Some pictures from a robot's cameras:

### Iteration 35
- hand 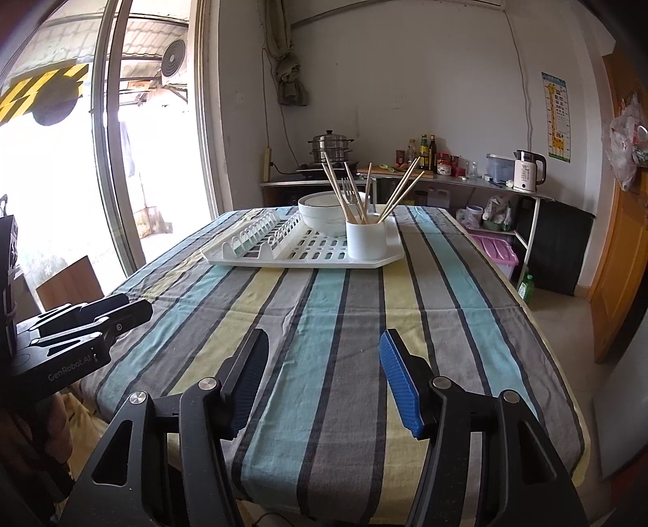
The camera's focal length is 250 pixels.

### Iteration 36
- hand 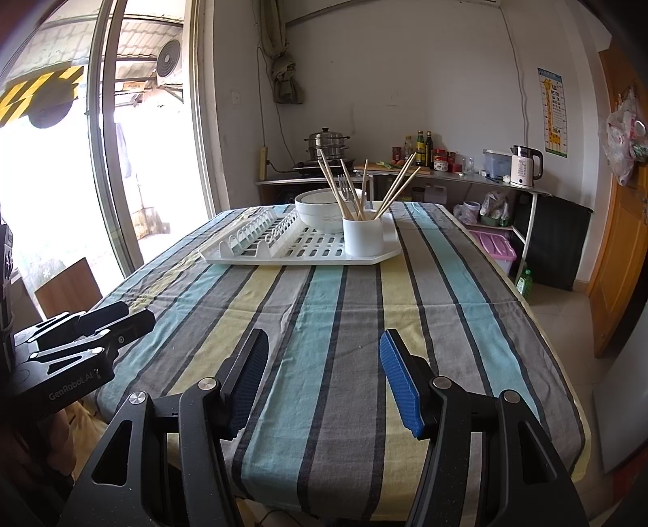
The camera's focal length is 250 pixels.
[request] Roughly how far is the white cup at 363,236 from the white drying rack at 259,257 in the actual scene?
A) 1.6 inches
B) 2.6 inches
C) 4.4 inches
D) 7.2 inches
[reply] D)
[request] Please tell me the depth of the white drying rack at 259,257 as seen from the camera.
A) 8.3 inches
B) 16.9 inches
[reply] B)
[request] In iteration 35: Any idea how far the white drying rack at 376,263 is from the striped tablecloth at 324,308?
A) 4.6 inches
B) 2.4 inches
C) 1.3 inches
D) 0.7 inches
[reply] A)
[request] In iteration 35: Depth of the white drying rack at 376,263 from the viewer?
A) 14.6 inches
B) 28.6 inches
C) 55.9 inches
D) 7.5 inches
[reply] A)
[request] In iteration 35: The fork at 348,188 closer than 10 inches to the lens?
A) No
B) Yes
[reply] A)
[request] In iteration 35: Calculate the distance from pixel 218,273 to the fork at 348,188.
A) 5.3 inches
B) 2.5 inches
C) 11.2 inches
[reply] C)
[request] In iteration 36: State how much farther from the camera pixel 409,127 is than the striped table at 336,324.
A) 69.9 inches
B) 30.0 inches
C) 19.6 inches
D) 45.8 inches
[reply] D)
